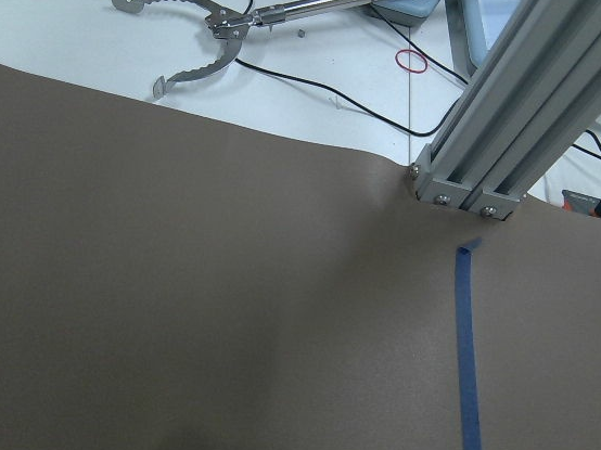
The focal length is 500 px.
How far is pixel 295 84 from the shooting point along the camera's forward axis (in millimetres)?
534

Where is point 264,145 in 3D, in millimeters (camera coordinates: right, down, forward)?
(-24, -52, 333)

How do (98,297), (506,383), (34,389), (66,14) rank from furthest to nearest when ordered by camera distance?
(66,14)
(506,383)
(98,297)
(34,389)

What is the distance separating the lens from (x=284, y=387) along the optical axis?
0.814 feet

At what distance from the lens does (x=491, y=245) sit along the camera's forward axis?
1.072 feet

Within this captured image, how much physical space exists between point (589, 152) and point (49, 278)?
0.561m

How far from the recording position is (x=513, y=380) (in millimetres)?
277

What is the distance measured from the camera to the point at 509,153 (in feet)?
0.960

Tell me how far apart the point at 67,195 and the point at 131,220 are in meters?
0.038

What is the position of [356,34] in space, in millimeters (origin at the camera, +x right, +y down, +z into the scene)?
(68, -232, 609)

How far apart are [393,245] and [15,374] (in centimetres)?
20.8

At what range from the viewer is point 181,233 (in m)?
0.283

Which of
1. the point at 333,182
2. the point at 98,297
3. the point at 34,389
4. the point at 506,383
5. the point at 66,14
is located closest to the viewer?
the point at 34,389

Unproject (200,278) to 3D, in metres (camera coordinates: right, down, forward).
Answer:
(-0.053, 0.028, 0.270)

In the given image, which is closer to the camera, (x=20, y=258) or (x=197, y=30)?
(x=20, y=258)

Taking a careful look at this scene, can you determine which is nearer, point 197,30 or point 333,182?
point 333,182

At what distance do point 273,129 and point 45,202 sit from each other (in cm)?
25.7

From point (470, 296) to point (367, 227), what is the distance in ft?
0.243

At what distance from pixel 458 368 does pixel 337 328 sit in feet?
0.227

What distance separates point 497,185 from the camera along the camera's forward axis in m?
0.315

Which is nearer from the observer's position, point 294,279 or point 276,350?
point 276,350

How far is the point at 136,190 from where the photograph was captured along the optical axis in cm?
29.3

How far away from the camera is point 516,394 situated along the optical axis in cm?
27.3
